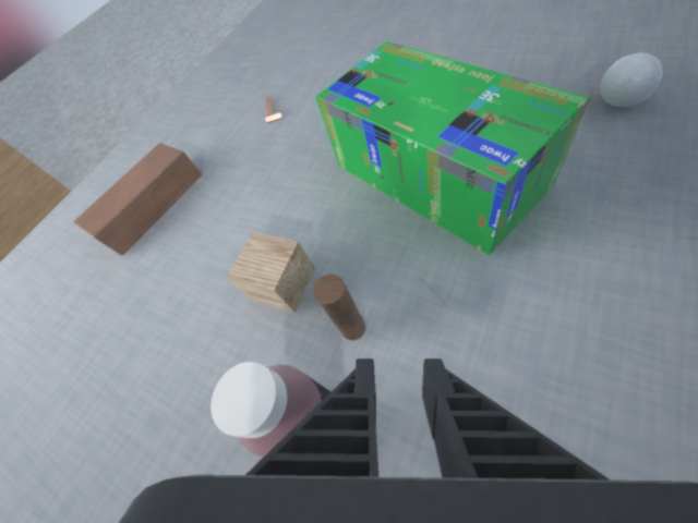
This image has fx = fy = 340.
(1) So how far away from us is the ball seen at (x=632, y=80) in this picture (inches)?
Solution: The ball seen at (x=632, y=80) sits about 11.3 in away.
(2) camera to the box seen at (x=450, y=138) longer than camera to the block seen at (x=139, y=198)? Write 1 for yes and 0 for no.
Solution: 0
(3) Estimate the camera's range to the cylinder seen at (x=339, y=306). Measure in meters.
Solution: About 0.208 m.
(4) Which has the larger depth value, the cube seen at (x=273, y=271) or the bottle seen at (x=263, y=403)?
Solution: The cube, by depth.
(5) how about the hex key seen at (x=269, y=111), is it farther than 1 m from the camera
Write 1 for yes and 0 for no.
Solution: 0
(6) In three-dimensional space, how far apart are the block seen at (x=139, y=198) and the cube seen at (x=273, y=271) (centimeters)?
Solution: About 20.9 cm.
